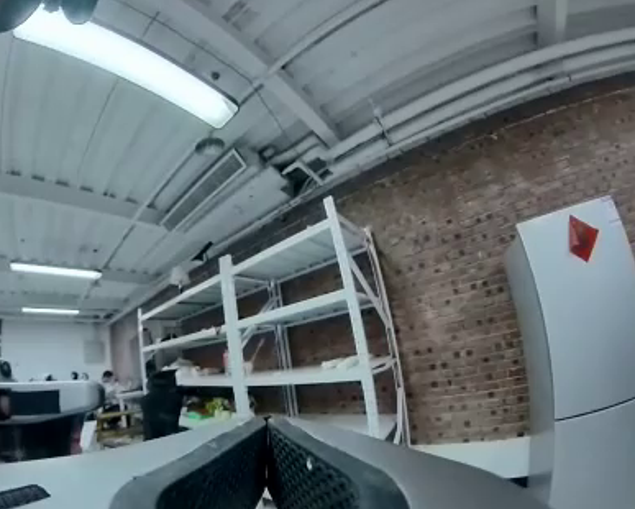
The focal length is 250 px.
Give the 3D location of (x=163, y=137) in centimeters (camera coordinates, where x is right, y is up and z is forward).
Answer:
(-117.0, 99.1, 168.9)

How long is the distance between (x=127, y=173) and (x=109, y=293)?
3.97 m

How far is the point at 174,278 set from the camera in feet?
7.77

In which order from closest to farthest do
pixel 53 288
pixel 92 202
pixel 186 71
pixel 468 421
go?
1. pixel 186 71
2. pixel 468 421
3. pixel 92 202
4. pixel 53 288

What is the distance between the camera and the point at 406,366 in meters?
1.67

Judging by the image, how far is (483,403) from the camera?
1.36m

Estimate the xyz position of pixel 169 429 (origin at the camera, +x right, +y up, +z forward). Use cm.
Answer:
(-107.1, -130.5, 135.0)

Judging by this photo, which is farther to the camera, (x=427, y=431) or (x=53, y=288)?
(x=53, y=288)

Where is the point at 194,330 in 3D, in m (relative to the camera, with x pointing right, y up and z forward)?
(-1.656, -1.018, 2.973)

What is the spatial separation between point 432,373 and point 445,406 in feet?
0.81

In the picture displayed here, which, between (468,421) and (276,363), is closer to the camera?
(468,421)

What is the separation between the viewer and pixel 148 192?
2.18 m

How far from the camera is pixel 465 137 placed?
5.917 ft

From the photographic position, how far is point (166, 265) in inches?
148.14

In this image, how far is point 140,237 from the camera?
2.80 m

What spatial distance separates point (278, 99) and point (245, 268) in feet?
4.25

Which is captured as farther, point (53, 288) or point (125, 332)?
point (125, 332)

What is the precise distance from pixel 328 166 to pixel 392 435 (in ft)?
6.61

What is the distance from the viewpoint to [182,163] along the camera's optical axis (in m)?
2.01

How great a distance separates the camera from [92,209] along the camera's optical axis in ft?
5.92

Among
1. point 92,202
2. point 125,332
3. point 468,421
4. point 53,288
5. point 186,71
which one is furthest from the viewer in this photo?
point 125,332

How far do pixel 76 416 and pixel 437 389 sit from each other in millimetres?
1918

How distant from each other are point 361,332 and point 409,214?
1.09 m
